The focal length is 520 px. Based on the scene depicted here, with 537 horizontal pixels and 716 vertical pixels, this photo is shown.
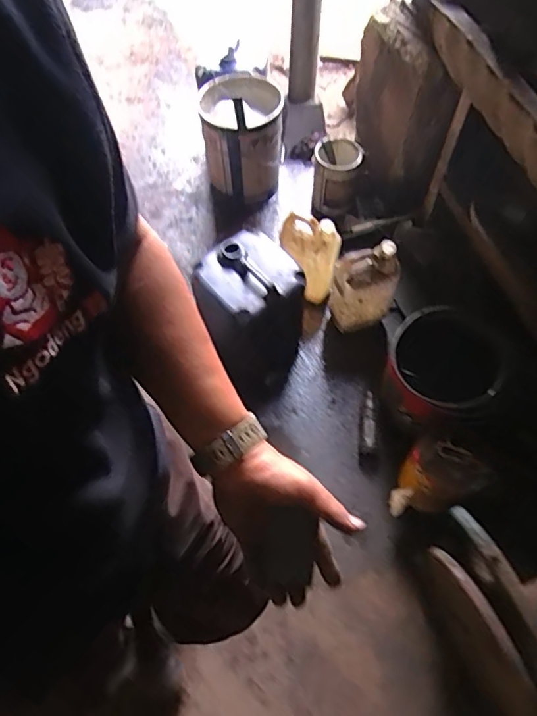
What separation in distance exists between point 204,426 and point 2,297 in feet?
0.899

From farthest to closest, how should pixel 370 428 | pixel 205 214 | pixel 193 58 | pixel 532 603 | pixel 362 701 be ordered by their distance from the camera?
pixel 193 58 > pixel 205 214 > pixel 370 428 > pixel 362 701 > pixel 532 603

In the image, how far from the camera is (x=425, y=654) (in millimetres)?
1185

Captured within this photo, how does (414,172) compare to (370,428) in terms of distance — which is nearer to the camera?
(370,428)

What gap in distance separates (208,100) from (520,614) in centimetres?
178.2

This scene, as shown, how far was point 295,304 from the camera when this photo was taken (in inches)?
57.38

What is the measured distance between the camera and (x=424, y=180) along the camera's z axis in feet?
5.761

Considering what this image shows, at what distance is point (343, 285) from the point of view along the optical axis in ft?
4.959

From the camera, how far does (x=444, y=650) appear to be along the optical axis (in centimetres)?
118.1

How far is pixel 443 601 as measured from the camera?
1.235m

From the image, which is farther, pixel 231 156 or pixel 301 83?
pixel 301 83

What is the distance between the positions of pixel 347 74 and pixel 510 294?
146.9cm

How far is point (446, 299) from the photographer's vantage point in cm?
156.5

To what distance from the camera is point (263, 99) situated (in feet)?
5.936

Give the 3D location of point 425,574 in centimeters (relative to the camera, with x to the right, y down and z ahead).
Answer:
(39.0, 53.7, 128.6)

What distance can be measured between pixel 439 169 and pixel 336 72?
1066 mm

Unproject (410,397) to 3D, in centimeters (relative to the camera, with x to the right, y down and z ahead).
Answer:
(36.0, 10.1, 130.8)

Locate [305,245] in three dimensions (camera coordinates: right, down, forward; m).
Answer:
(0.110, -0.340, 1.556)

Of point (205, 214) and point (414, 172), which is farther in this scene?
point (205, 214)

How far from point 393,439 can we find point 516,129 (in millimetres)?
835

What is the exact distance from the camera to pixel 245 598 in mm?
753

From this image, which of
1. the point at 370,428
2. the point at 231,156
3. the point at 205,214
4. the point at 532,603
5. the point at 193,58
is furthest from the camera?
the point at 193,58

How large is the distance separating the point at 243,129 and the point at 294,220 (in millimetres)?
374
